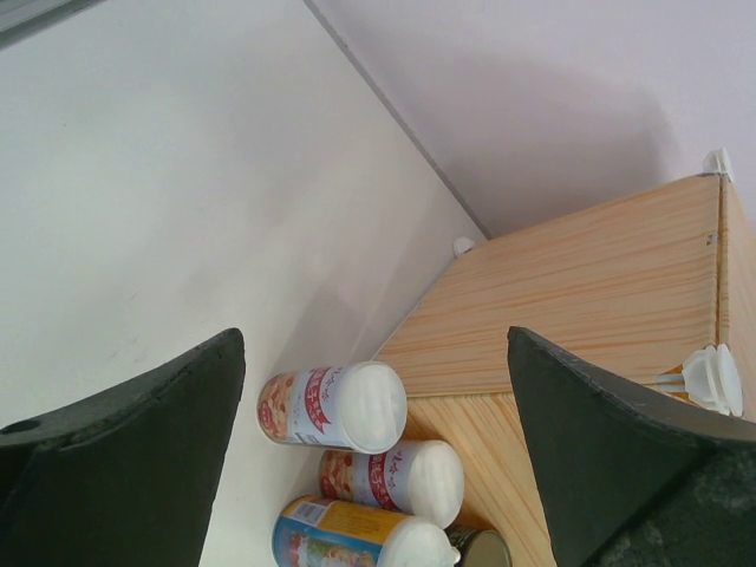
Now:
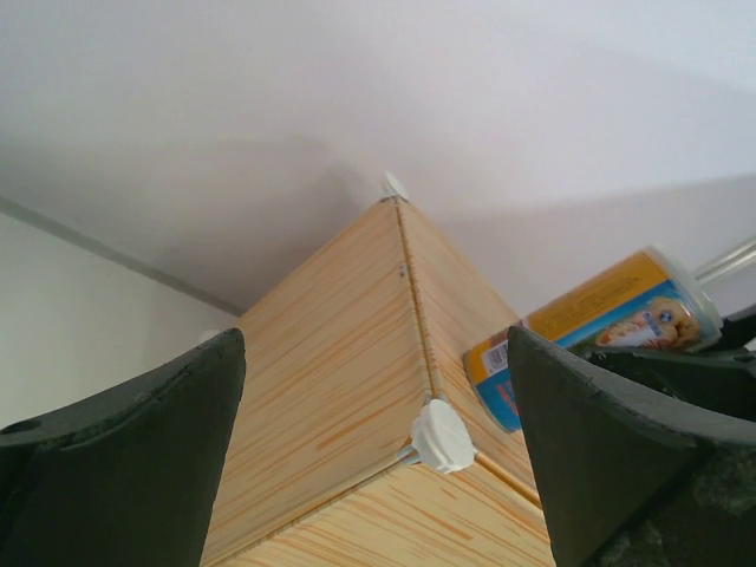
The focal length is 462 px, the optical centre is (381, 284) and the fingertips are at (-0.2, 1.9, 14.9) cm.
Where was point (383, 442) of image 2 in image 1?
[642, 364]
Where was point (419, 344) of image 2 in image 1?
[713, 302]
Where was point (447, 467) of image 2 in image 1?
[715, 402]
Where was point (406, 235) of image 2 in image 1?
[726, 211]
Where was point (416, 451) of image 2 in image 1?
[681, 381]
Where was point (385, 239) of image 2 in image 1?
[697, 209]
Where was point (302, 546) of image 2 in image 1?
[509, 418]
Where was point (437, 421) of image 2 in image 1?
[723, 362]
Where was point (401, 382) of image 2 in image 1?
[679, 326]
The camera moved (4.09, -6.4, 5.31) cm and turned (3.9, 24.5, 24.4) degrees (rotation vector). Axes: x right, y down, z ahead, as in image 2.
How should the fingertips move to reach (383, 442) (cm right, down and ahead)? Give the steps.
In image 1: (642, 364)
Lens distortion: small
Without the rotation = (642, 364) rotated by (-3.9, -24.5, -24.4) degrees = (441, 321)
Shift in y = 321 - 442 = -121 px
Pixels from centre = 321 - 284 = 37 px
Depth = (focal length * move down - pixels from centre * move ahead) / shift = (462 * (-6.4) - 37 * 5.31) / (-121) = (-2956.8 - 196.47) / (-121) = -3153.27 / (-121) = 26.1 cm
Right of the camera = (x - centre x) * depth / focal length = (383 - 381) * 26.1 / 462 = 0.1 cm
Down from the camera = (y - centre y) * depth / focal length = (442 - 284) * 26.1 / 462 = 8.9 cm
Offset = (right, down, depth) - fingertips = (0.1, 8.9, 26.1) - (-0.2, 1.9, 14.9) = (0.3, 7.0, 11.2) cm
Would closing now pinch that exact spot? no
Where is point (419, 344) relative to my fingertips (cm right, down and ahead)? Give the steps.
In image 1: (713, 302)
Lens distortion: small
Without the rotation = (713, 302) rotated by (-3.9, -24.5, -24.4) degrees = (465, 250)
Shift in y = 250 - 344 = -94 px
Pixels from centre = 250 - 284 = -34 px
Depth = (focal length * move down - pixels from centre * move ahead) / shift = (462 * (-6.4) - (-34) * 5.31) / (-94) = (-2956.8 - (-180.54)) / (-94) = -2776.26 / (-94) = 29.5 cm
Right of the camera = (x - centre x) * depth / focal length = (419 - 381) * 29.5 / 462 = 2.4 cm
Down from the camera = (y - centre y) * depth / focal length = (344 - 284) * 29.5 / 462 = 3.8 cm
Offset = (right, down, depth) - fingertips = (2.4, 3.8, 29.5) - (-0.2, 1.9, 14.9) = (2.6, 1.9, 14.6) cm
Would closing now pinch that exact spot? no
